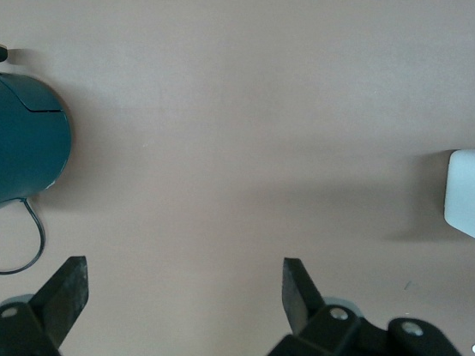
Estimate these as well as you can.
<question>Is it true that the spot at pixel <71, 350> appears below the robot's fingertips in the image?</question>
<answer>Yes.</answer>
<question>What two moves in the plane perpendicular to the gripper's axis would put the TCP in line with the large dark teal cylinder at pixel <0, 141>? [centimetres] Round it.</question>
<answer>Move the gripper 25 centimetres left and 6 centimetres up.</answer>
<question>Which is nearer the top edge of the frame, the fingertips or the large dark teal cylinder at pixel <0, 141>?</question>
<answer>The large dark teal cylinder at pixel <0, 141> is nearer the top of the frame than the fingertips.</answer>
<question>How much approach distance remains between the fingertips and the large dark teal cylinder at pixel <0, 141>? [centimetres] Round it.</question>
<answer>27 centimetres ahead.</answer>
